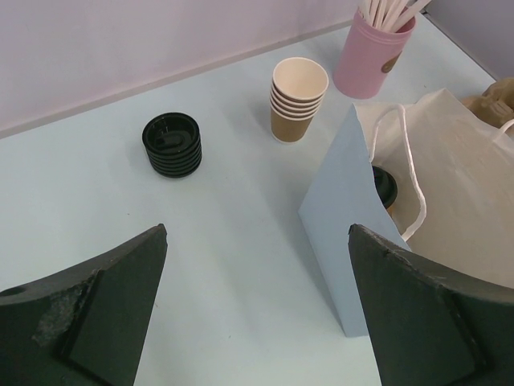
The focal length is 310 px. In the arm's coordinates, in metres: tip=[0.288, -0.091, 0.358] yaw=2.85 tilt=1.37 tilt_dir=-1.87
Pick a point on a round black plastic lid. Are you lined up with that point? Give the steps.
Round black plastic lid: at (386, 186)
Going straight down, the gripper lands at: (245, 318)
Gap right in the picture ~ 0.175 m
Gap up in the picture ~ 0.140 m
Picture right, in the arm's axes = (cos(yaw), sin(yaw)) = (cos(2.85), sin(2.85)) = (-0.958, 0.287)
Picture up, in the arm's axes = (-sin(yaw), cos(yaw)) = (-0.287, -0.958)
Move = gap right * picture right + gap up * picture up = 0.175 * (-0.958, 0.287) + 0.140 * (-0.287, -0.958) = (-0.208, -0.084) m
Goal = tip + move = (0.288, -0.091) + (-0.208, -0.084) = (0.080, -0.175) m
Length of the move = sqrt((-0.208)**2 + (-0.084)**2) = 0.224 m
Lined up (within 0.02 m)? 0.224 >= 0.02, so no
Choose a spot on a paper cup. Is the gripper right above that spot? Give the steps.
Paper cup: at (300, 80)
Going straight down, the gripper lands at: (245, 318)
Gap right in the picture ~ 0.085 m
Gap up in the picture ~ 0.366 m
Picture right, in the arm's axes = (cos(yaw), sin(yaw)) = (cos(2.85), sin(2.85)) = (-0.958, 0.287)
Picture up, in the arm's axes = (-sin(yaw), cos(yaw)) = (-0.287, -0.958)
Move = gap right * picture right + gap up * picture up = 0.085 * (-0.958, 0.287) + 0.366 * (-0.287, -0.958) = (-0.186, -0.326) m
Goal = tip + move = (0.288, -0.091) + (-0.186, -0.326) = (0.102, -0.417) m
Length of the move = sqrt((-0.186)**2 + (-0.326)**2) = 0.375 m
Lined up (within 0.02 m)? 0.375 >= 0.02, so no
